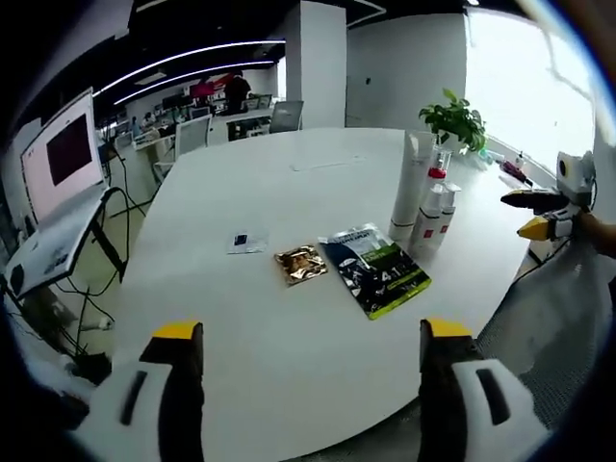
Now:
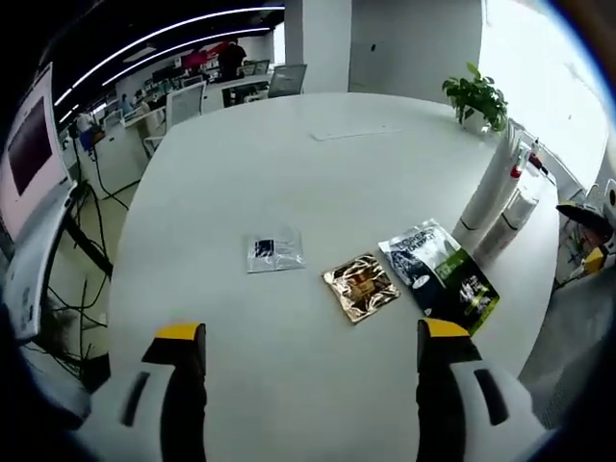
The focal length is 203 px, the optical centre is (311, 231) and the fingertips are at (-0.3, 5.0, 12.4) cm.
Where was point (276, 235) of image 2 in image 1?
[250, 232]
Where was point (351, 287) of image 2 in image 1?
[292, 264]
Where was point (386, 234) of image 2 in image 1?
[330, 233]
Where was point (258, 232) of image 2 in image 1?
[238, 230]
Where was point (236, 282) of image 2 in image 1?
[218, 259]
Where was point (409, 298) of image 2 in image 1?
[335, 273]
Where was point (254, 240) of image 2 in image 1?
[235, 235]
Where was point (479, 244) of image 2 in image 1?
[409, 238]
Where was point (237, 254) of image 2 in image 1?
[221, 243]
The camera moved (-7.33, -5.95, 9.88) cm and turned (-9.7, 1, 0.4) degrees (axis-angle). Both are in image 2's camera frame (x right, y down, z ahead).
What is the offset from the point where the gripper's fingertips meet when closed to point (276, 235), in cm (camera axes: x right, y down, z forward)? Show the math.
In image 1: (250, 232)
Lens distortion: small
Without the rotation = (250, 232) rotated by (9.7, -1, -0.4) degrees = (245, 198)
Shift in y = 198 - 235 = -37 px
Pixels from centre = 198 - 231 = -33 px
Depth = (focal length · move down - pixels from centre · move ahead) / shift = (203 · (-5.95) - (-33) · 9.88) / (-37) = (-1207.85 - (-326.04)) / (-37) = -881.81 / (-37) = 23.8 cm
Right of the camera ≈ -4.2 cm
Down from the camera ≈ 0.6 cm
Offset = (right, down, depth) - fingertips = (-4.2, 0.6, 23.8) - (-0.3, 5.0, 12.4) = (-3.9, -4.4, 11.4) cm
Between the fingers? no
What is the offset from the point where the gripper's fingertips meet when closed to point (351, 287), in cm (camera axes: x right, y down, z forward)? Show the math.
In image 1: (292, 264)
Lens distortion: small
Without the rotation = (292, 264) rotated by (9.7, -1, -0.4) degrees = (289, 230)
Shift in x = 289 - 351 = -62 px
Pixels from centre = 289 - 311 = -22 px
Depth = (focal length · move right - pixels from centre · move ahead) / shift = (203 · (-7.33) - (-22) · 9.88) / (-62) = (-1487.99 - (-217.36)) / (-62) = -1270.63 / (-62) = 20.5 cm
Right of the camera ≈ 4.2 cm
Down from the camera ≈ 5.9 cm
Offset = (right, down, depth) - fingertips = (4.2, 5.9, 20.5) - (-0.3, 5.0, 12.4) = (4.5, 0.9, 8.1) cm
Between the fingers? no
